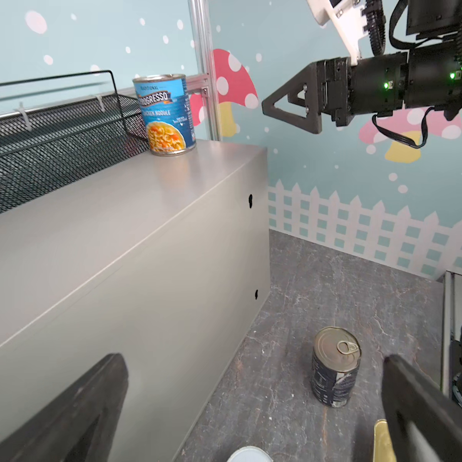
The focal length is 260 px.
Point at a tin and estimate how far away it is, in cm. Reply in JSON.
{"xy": [159, 90], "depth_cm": 39.9}
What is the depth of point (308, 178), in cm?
76.9
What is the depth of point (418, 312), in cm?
58.3
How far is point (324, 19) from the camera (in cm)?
29.2
